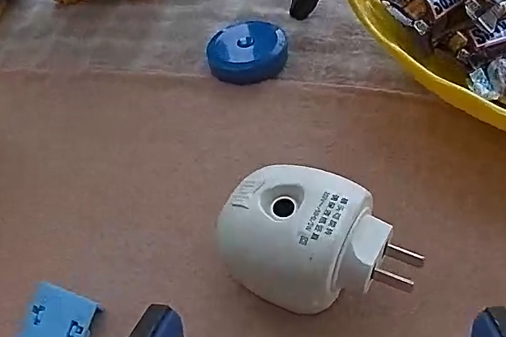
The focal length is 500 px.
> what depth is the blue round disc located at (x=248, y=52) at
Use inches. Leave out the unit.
11.3
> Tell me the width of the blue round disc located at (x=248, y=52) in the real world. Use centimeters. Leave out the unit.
4.8
